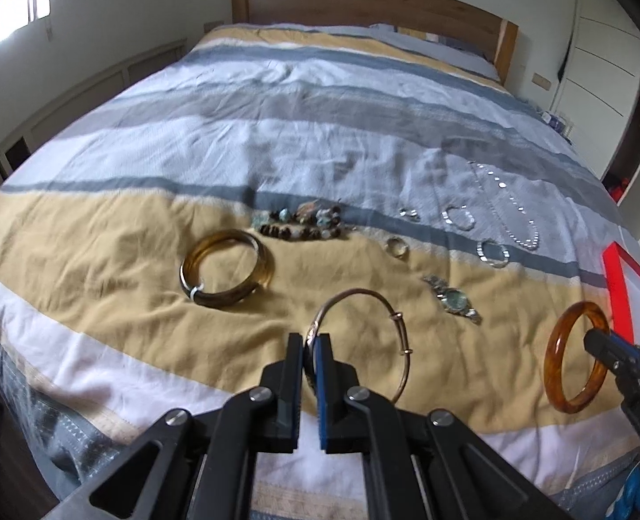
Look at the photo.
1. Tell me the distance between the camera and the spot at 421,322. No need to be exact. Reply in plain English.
Somewhere near 20cm.
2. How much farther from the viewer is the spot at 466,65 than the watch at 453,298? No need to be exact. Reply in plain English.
I'd say 82cm.
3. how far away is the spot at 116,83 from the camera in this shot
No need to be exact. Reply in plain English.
Depth: 100cm.
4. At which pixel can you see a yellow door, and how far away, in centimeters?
I don't see any yellow door in this image.
